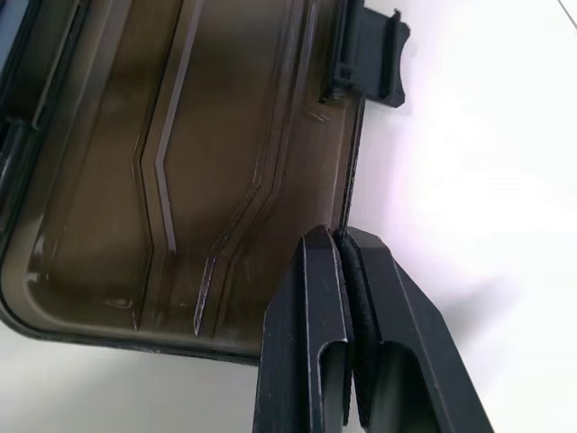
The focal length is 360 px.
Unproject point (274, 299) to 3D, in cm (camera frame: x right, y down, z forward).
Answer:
(-0.2, 1.6, 6.7)

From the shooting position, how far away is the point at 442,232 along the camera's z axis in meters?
0.119

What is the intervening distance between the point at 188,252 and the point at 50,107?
0.051 m

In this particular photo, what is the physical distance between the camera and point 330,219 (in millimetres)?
105

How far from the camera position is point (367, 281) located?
68 millimetres

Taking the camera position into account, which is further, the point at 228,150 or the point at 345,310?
the point at 228,150

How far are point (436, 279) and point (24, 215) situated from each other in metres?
0.117

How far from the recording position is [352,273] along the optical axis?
2.88 inches

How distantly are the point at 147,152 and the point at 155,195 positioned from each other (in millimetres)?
12

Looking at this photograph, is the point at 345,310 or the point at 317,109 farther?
the point at 317,109

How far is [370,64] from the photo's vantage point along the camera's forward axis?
0.369ft

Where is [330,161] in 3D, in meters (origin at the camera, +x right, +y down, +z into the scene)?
(0.014, -0.017, 0.111)

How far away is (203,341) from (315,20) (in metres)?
0.103

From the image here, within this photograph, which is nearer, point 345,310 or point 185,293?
point 345,310

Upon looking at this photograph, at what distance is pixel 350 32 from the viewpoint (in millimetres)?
109

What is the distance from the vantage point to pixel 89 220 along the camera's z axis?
0.092 metres

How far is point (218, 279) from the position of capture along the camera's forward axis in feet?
0.314

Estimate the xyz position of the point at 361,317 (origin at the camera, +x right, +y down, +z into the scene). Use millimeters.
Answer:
(14, 18, 64)

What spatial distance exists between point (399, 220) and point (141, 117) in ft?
0.273

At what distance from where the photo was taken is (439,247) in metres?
0.117

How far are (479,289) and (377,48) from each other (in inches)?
3.37
